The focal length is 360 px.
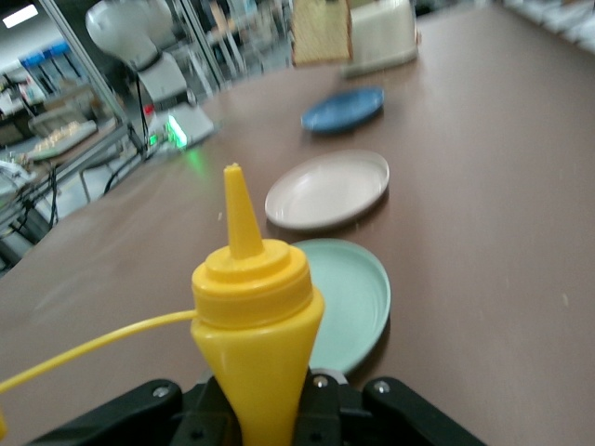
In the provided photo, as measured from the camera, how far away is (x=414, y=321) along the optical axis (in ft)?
1.120

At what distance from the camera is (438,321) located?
0.332 m

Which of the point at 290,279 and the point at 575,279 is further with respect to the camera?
the point at 575,279

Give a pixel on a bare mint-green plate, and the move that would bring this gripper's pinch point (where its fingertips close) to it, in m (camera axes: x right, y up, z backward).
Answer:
[354, 296], offset (0.069, -0.017, -0.219)

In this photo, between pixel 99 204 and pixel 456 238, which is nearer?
pixel 456 238

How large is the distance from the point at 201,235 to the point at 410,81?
0.646 meters

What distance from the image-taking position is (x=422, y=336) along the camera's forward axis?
0.325 meters

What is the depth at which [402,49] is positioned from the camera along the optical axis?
40.29 inches

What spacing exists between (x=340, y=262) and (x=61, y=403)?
360 mm

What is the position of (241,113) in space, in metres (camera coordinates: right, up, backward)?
(-0.195, 0.368, -1.192)

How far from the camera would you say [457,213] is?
17.47 inches

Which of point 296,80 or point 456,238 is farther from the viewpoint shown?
point 296,80

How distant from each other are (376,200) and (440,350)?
0.774 ft

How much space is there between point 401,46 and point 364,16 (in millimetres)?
133

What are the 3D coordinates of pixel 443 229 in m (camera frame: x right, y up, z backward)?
(0.172, -0.006, -0.428)

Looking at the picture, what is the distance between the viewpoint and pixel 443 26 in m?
1.242

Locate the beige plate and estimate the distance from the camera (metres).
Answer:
(326, 190), 0.563 metres

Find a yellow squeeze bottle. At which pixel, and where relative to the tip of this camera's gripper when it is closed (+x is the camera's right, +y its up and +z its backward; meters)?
(255,324), offset (-0.002, 0.031, 0.062)

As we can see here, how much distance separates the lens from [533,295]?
321mm

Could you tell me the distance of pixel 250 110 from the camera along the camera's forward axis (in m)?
1.195
